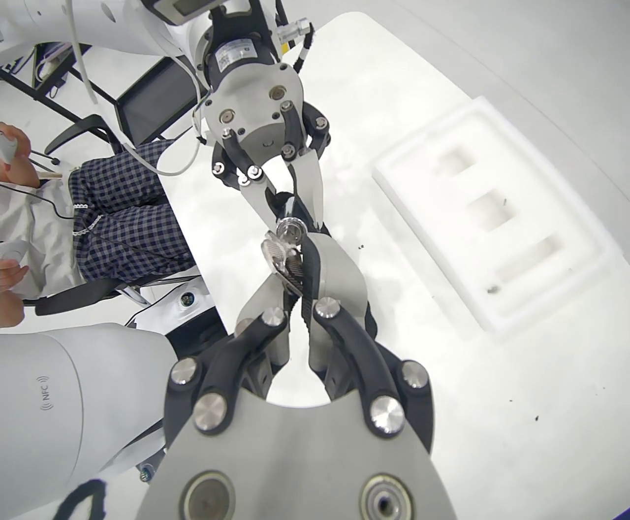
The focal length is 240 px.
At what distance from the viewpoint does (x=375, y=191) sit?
1.355ft

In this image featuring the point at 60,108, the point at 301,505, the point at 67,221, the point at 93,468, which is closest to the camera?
the point at 301,505

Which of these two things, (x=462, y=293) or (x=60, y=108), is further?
(x=60, y=108)

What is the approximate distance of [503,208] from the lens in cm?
32.9

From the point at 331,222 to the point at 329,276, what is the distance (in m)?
0.34

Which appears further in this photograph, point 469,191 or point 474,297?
point 469,191

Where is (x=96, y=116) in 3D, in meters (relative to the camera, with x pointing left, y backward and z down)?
(0.637, -0.667, -0.403)

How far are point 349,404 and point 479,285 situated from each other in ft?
1.14

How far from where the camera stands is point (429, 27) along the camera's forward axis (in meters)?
1.11

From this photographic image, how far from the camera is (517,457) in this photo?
0.957 feet

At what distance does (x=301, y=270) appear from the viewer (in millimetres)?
112

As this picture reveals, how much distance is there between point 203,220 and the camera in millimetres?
498

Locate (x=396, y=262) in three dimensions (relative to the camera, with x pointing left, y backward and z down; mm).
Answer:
(-147, -384, 21)

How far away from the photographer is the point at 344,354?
73 millimetres

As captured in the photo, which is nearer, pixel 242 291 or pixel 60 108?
pixel 242 291

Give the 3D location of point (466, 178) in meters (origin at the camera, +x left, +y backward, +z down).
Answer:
(-0.245, -0.349, -0.111)

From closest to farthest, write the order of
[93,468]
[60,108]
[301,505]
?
[301,505], [93,468], [60,108]

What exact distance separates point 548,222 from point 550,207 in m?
0.02

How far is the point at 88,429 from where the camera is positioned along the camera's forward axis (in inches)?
10.28

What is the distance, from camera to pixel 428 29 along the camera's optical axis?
1.11m

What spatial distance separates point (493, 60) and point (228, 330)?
154.5 centimetres

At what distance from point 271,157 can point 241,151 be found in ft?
0.10

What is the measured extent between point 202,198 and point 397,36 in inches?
54.58
